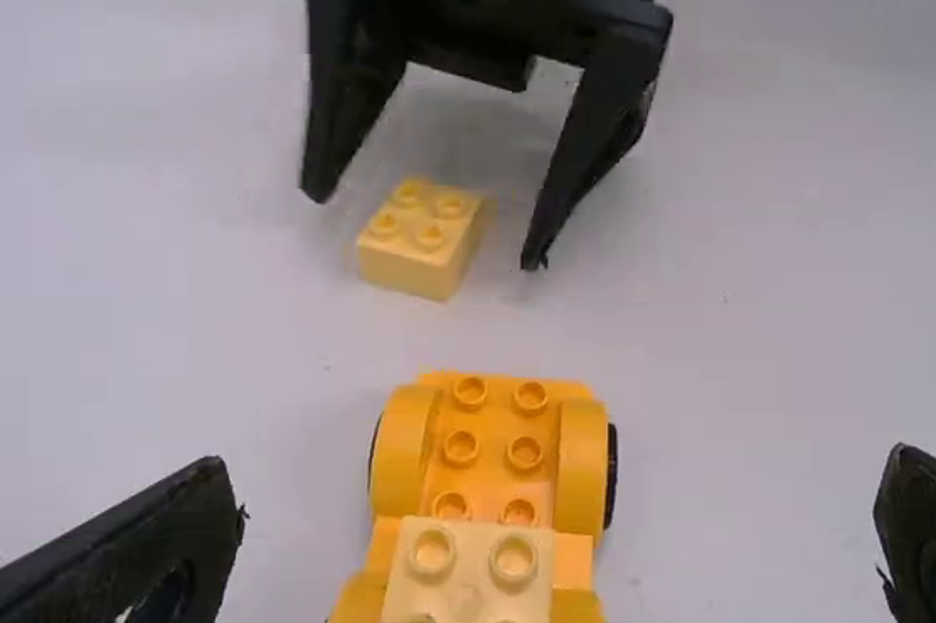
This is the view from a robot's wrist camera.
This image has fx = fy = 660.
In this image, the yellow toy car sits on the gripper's left.
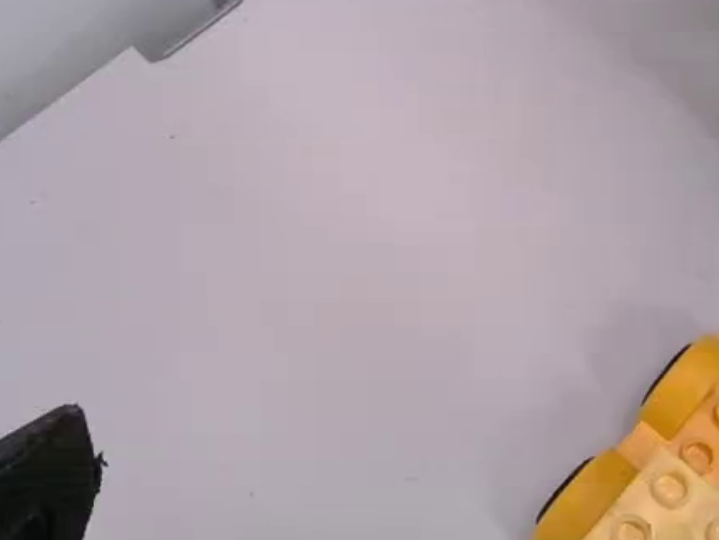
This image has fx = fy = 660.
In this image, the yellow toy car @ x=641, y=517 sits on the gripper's right.
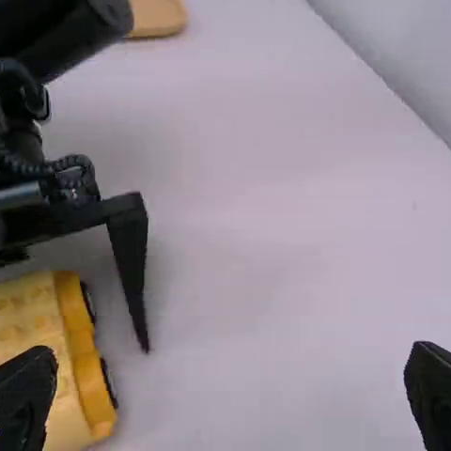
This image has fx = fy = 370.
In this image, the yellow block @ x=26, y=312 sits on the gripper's left.
